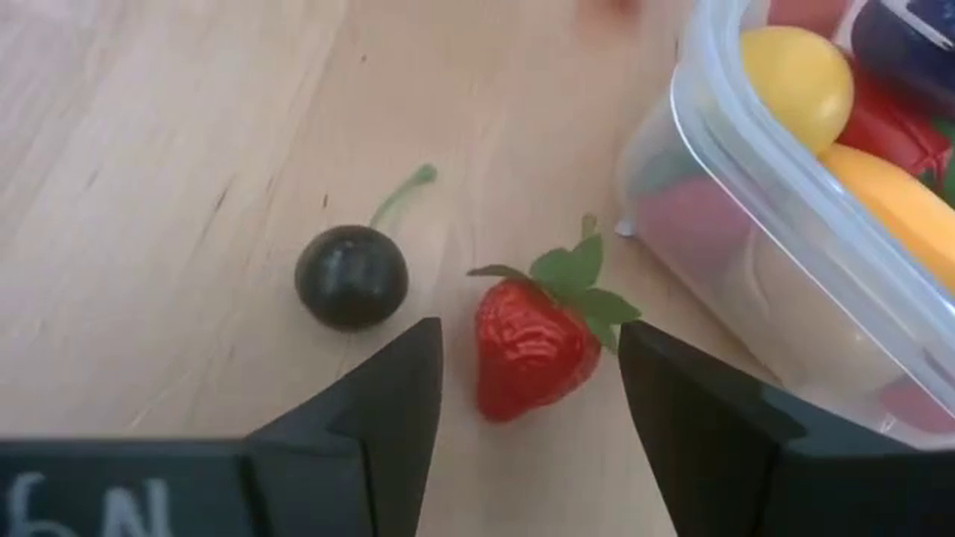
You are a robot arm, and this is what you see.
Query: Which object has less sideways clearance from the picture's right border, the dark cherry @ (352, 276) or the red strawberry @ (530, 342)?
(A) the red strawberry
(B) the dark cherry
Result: A
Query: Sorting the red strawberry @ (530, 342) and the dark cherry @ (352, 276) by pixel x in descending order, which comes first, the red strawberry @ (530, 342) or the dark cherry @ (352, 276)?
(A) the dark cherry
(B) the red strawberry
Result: B
